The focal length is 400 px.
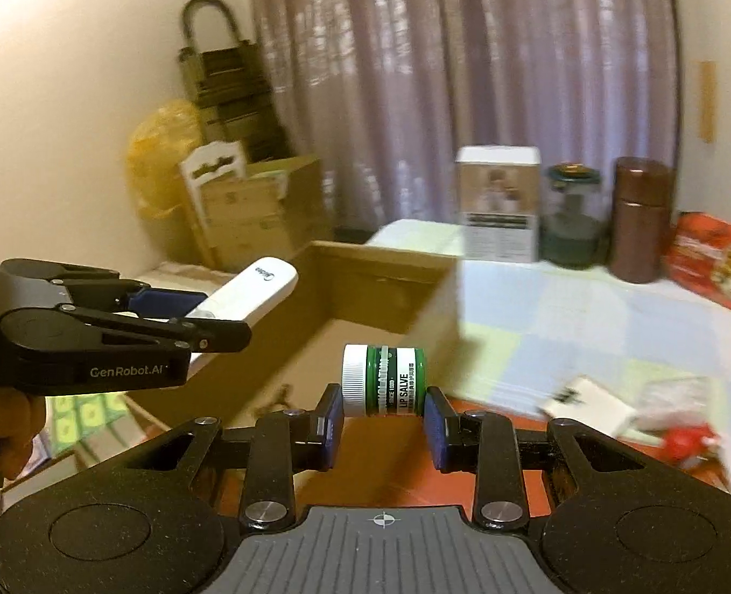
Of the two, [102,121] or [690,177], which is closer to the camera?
[690,177]

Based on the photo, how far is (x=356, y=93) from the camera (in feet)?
5.332

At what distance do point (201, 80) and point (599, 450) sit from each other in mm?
1959

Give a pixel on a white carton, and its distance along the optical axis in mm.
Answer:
[499,204], 625 mm

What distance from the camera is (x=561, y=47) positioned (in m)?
1.101

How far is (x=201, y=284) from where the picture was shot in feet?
4.599

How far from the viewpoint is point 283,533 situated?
52 mm

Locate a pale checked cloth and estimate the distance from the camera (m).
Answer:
(600, 314), 0.516 m

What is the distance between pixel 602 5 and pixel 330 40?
1.150 meters

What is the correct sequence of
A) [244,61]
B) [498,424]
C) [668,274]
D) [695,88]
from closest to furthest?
[498,424] < [668,274] < [695,88] < [244,61]

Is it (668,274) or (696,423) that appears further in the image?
(668,274)

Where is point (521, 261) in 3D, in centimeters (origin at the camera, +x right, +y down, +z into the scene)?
(27.1, -6.1, 66.5)

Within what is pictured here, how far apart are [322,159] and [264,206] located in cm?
76.4

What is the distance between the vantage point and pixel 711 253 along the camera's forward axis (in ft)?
1.526

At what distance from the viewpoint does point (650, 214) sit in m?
0.505

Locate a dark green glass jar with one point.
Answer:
(571, 215)

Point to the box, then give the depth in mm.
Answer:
[385,277], 514 mm

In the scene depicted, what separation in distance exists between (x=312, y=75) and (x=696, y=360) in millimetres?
1858

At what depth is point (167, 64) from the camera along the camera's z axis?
1428 mm

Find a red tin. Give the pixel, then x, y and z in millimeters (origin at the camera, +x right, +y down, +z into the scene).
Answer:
(721, 263), at (564, -54, 452)

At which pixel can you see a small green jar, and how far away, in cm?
[383, 382], 13.3 cm

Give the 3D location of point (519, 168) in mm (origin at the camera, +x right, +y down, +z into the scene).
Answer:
(241, -203, 581)

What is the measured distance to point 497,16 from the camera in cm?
115.0
